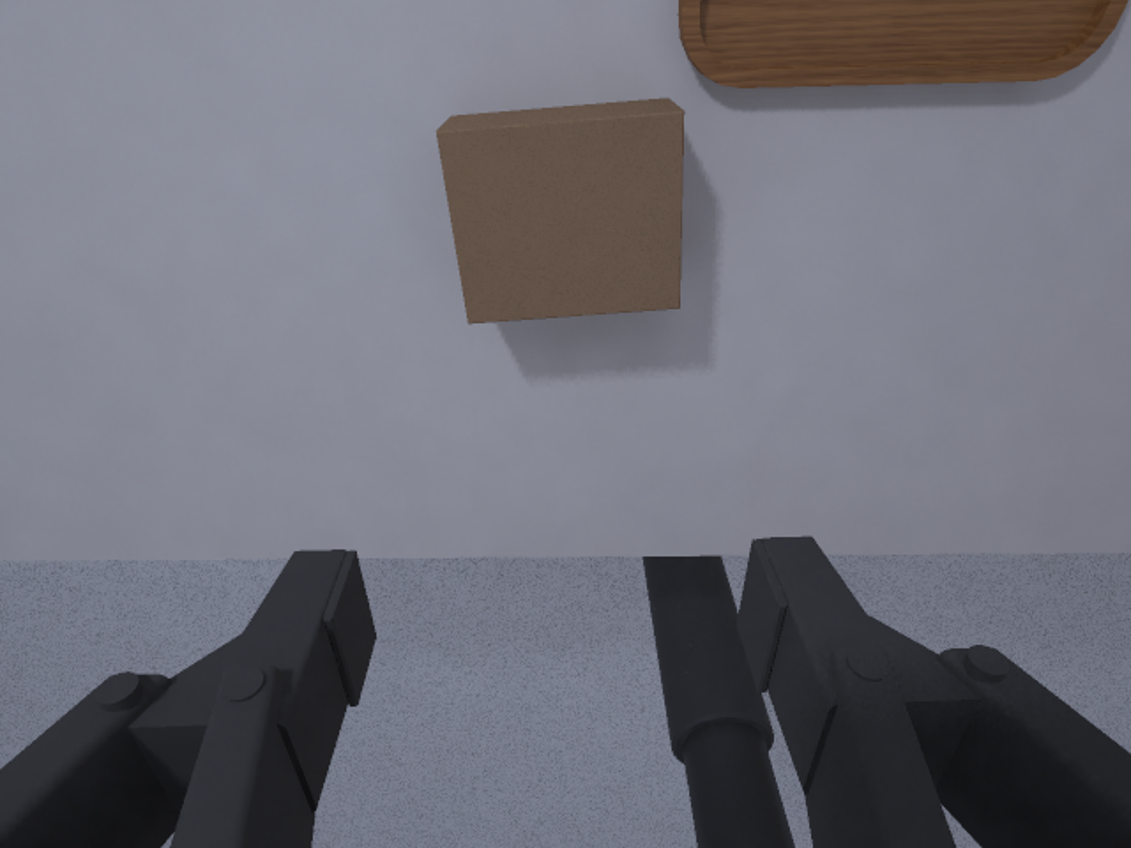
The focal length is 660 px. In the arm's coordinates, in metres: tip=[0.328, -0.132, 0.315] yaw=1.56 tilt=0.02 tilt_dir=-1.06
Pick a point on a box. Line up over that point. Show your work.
Box: pixel (566, 209)
Spot straight below the gripper: (557, 220)
Gap right in the image ≈ 0.004 m
Gap up in the image ≈ 0.005 m
Image right, in the arm's axes = (cos(yaw), sin(yaw)) = (cos(1.56), sin(1.56)) = (0.011, 1.000)
Image up, in the arm's axes = (-sin(yaw), cos(yaw)) = (-1.000, 0.011)
Move = gap right * image right + gap up * image up = 0.004 * (0.011, 1.000) + 0.005 * (-1.000, 0.011) = (-0.005, 0.004) m
Goal = tip + move = (0.328, -0.132) + (-0.005, 0.004) = (0.323, -0.128) m
Length of the move = sqrt((-0.005)^2 + 0.004^2) = 0.006 m
Already lined up (within 0.02 m)? 0.006 < 0.02, so yes
